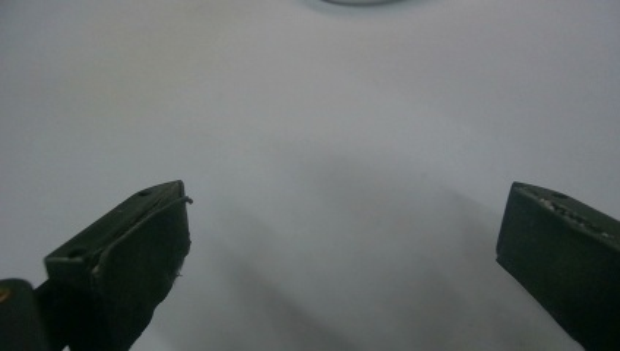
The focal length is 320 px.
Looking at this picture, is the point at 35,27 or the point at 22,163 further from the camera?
the point at 35,27

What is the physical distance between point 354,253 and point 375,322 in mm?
25

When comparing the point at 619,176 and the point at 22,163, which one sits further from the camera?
the point at 22,163

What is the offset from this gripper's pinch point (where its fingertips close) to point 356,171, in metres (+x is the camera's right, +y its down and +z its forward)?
(0.012, -0.008, 0.031)

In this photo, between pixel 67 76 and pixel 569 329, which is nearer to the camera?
pixel 569 329

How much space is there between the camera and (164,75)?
0.201 m

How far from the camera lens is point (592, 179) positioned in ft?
0.419

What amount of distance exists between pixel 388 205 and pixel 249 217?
6.0cm

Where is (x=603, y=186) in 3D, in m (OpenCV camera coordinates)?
(0.117, 0.005, 0.126)

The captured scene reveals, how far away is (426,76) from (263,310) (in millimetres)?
141

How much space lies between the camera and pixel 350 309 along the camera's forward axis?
0.113m

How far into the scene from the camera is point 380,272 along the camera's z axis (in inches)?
4.67

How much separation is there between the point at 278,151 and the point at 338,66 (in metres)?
0.067

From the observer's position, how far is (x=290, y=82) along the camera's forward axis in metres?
0.183

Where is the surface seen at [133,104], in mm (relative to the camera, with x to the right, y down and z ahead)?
(-105, -42, 189)

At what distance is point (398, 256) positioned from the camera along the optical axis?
121 mm

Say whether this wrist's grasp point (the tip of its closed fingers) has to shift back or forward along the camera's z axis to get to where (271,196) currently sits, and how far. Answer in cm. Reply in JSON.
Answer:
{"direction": "forward", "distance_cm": 3.0}

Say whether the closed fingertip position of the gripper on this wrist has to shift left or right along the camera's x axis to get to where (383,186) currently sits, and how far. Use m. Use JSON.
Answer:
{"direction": "right", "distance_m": 0.023}

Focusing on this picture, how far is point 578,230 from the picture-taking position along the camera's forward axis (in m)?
0.066

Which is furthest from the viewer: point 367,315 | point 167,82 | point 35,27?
point 35,27

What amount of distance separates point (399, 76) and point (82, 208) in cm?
17.5

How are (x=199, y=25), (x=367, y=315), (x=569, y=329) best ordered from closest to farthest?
(x=569, y=329), (x=367, y=315), (x=199, y=25)

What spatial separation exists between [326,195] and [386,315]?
5.3cm

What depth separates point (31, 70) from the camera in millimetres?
223

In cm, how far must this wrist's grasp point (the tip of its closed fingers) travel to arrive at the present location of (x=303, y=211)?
2.8

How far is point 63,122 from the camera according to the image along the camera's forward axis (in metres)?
0.189

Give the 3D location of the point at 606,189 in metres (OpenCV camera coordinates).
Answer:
(0.117, 0.006, 0.125)
